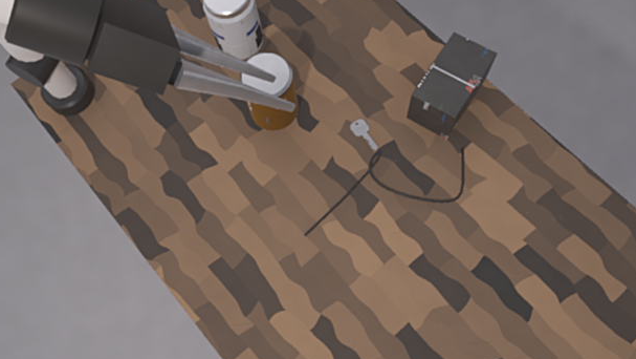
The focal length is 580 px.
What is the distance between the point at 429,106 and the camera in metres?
0.825

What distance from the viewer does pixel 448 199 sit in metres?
0.846

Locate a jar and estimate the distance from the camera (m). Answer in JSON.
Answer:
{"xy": [233, 15], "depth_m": 0.834}

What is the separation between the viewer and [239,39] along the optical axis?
34.85 inches

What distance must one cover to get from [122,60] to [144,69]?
0.018 m

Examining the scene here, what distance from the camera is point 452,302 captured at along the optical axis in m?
0.802

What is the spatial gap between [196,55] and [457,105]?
0.404 metres

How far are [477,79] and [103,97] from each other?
57.7 cm

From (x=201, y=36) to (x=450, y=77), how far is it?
1.338 ft

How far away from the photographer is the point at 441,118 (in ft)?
2.731

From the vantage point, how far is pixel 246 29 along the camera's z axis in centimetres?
87.4

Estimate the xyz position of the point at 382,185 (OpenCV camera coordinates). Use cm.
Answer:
(9.4, 0.9, 85.8)

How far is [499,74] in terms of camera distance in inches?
72.81

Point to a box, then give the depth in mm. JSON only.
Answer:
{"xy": [450, 85], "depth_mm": 826}

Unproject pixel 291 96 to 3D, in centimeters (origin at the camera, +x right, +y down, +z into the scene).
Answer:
(-3.8, -11.8, 83.4)

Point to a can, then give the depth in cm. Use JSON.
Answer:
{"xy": [278, 88], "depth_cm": 79.9}

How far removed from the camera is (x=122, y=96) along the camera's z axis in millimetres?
933

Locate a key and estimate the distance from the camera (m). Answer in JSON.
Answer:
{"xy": [363, 131], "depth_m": 0.888}
